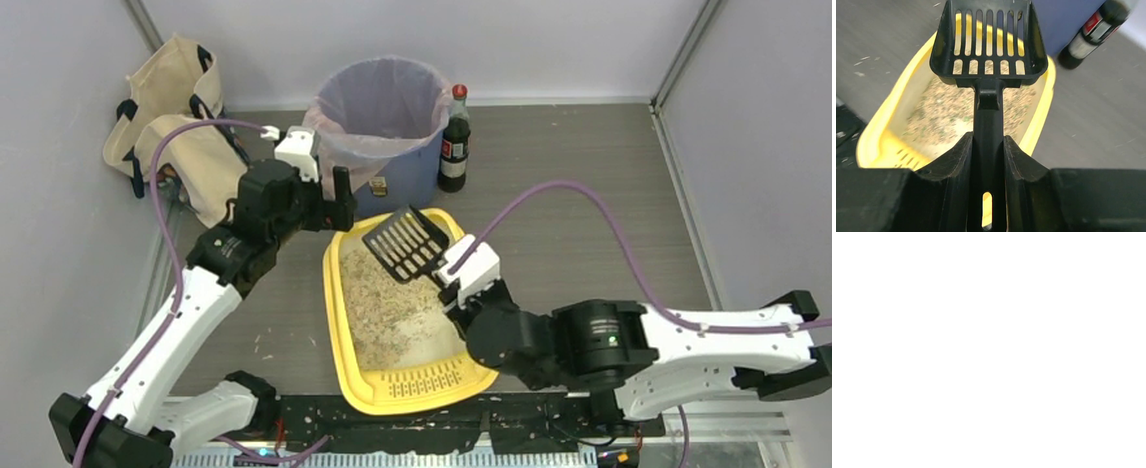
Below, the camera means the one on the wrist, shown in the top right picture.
Is the separation between the point at column 1033, row 100 and the camera under 100 cm? (Y/N)
Answer:
Y
Estimate how far from the lens the handle at column 988, row 121 is. (Unit: centimetres) Leave out the unit.
Answer:
13.3
what is distance of the point at column 976, row 158 to the camera
(Unit: centimetres) Leave out the unit.
Answer:
12.4
Checking: how far is the point at column 900, row 21 from my camera right now? (Unit: centimetres) Leave out the unit.
Answer:
50.1
Of the point at column 880, row 199 and the point at column 935, row 141, which is a longer way from the camera?
Answer:
point at column 935, row 141
Estimate how far from the lens the point at column 876, row 148 is. (Unit: centimetres) Leave out the unit.
Answer:
31.0
